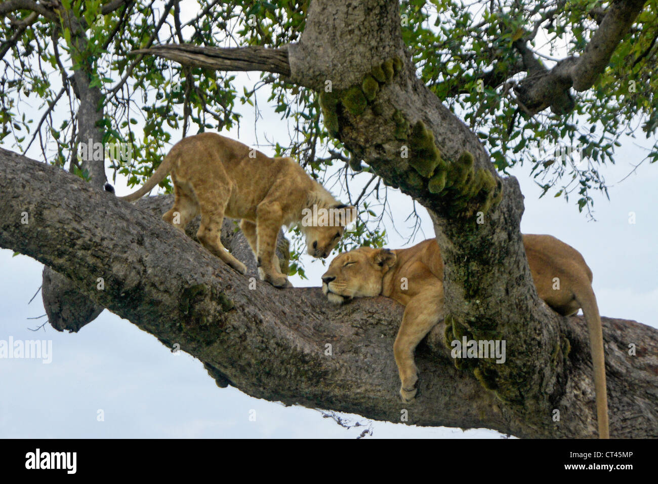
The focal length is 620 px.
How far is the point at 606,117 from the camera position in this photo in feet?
21.1

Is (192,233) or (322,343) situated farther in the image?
(192,233)

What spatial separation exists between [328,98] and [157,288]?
145 cm

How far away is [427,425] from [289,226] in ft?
8.20

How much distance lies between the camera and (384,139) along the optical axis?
2883 mm

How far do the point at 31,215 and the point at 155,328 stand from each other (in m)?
0.92

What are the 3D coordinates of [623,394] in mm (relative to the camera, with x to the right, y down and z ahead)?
(1907, 985, 4012)

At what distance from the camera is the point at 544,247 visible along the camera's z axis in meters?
4.55

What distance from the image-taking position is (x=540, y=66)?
6.55 m

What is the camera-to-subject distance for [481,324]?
362 centimetres

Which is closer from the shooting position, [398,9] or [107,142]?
[398,9]

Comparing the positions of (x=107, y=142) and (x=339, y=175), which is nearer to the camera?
(x=107, y=142)

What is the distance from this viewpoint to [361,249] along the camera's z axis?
5285 millimetres

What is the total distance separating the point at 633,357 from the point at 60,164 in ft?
18.3

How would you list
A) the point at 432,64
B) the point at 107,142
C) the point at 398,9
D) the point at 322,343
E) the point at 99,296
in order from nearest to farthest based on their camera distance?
the point at 398,9 < the point at 99,296 < the point at 322,343 < the point at 107,142 < the point at 432,64

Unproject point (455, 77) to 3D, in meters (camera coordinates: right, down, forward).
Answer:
(1.30, -1.69, 6.38)

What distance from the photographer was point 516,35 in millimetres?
5461

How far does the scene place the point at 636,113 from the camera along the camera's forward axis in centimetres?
700

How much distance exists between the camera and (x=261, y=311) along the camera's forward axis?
156 inches

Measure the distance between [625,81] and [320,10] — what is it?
4.90 metres

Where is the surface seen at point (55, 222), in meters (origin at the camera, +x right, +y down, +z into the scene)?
(-1.41, -0.10, 3.20)

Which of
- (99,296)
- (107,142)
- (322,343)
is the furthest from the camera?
(107,142)

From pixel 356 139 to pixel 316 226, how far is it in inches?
129
